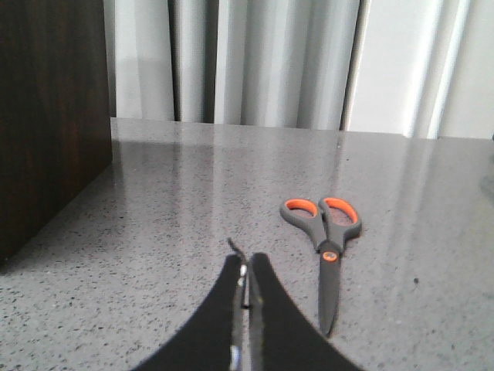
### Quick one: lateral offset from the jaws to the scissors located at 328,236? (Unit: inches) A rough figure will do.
3 in right

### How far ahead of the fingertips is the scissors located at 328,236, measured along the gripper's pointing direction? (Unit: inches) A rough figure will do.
8 in

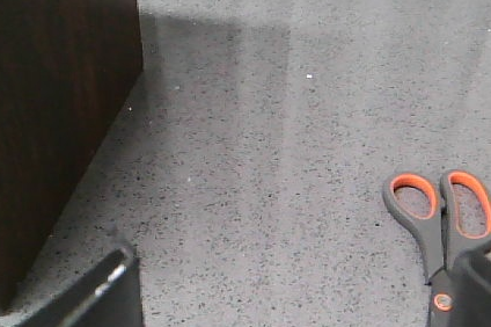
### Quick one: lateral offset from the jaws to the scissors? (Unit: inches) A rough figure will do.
4 in right

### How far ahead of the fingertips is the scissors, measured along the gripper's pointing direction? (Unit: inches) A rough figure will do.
9 in

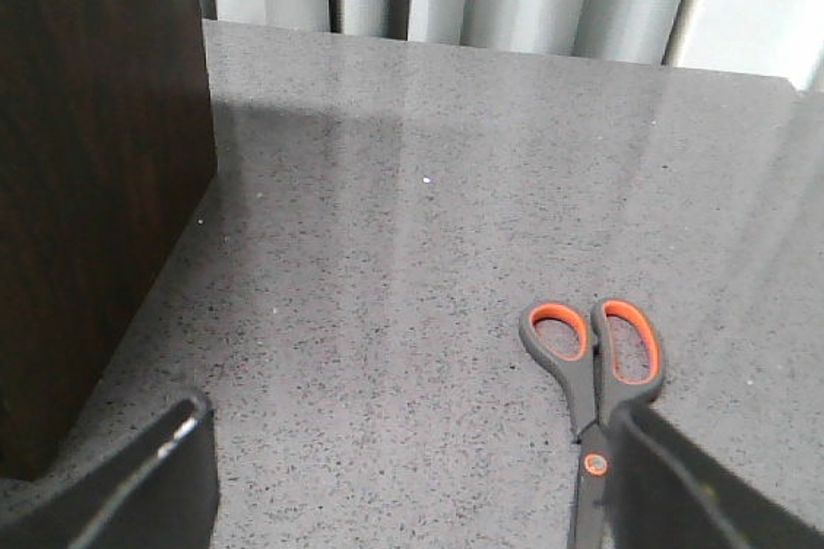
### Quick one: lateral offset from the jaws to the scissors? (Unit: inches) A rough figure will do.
4 in right

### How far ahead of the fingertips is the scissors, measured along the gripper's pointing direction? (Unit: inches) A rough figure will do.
9 in

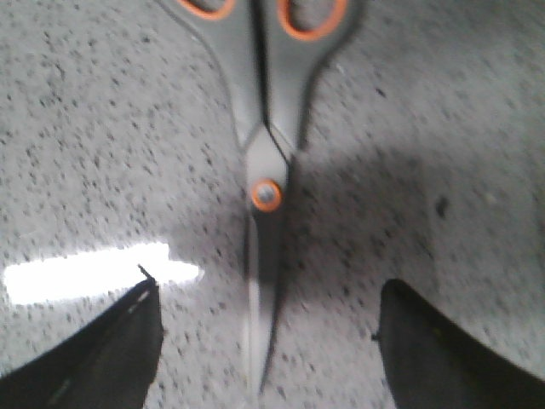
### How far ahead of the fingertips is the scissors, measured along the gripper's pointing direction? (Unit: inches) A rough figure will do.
2 in

